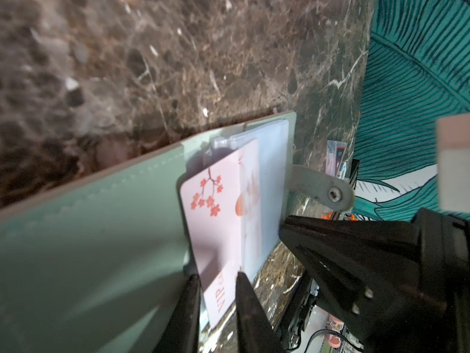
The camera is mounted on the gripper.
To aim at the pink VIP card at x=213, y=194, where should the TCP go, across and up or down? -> left 0.0 cm, up 4.0 cm
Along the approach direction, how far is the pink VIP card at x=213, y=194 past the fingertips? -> 1.2 cm
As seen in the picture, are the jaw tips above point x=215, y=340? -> yes
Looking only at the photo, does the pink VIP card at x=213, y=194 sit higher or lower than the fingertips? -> higher
